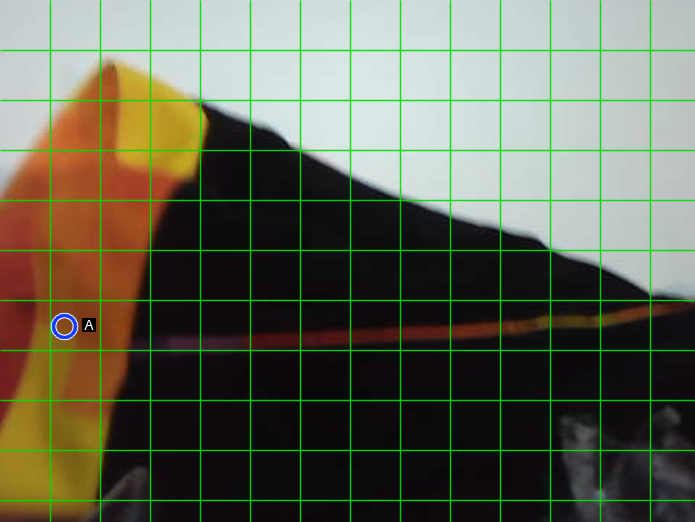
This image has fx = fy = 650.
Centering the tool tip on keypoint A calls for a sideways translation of 0.092 meters to the left.
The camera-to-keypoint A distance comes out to 0.194 meters.
